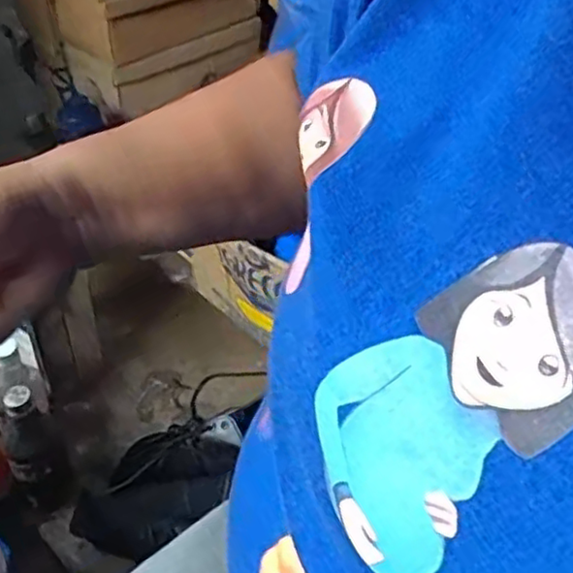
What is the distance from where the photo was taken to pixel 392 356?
0.17 meters

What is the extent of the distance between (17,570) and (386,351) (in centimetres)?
72.2

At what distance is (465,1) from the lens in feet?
0.61

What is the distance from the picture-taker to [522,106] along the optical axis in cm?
17.1

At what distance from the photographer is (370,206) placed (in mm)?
189

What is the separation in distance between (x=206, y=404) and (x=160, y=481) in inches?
6.66

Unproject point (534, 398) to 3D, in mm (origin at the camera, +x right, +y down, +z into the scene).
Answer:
(55, 25, 155)

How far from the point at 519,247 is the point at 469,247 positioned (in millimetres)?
12

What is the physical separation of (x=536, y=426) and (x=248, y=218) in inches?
9.28

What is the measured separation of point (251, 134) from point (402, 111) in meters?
0.18

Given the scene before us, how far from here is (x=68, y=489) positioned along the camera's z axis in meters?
0.81

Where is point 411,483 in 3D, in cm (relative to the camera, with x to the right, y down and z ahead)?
(2.9, 4.7, 16.4)

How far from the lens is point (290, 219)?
38.5cm

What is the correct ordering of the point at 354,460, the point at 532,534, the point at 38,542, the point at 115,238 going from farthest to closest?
the point at 38,542 > the point at 115,238 > the point at 354,460 > the point at 532,534

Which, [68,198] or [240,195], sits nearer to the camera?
[68,198]

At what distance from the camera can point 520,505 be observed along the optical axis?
0.15 metres

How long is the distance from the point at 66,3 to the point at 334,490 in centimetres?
111.6

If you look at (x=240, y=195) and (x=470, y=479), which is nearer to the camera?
(x=470, y=479)

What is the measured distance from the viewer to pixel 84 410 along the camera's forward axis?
926 mm

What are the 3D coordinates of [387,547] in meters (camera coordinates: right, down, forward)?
(0.024, 0.063, 0.167)

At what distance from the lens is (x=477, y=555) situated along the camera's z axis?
154mm

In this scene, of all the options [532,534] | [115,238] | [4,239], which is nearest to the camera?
[532,534]

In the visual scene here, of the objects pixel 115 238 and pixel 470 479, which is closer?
pixel 470 479
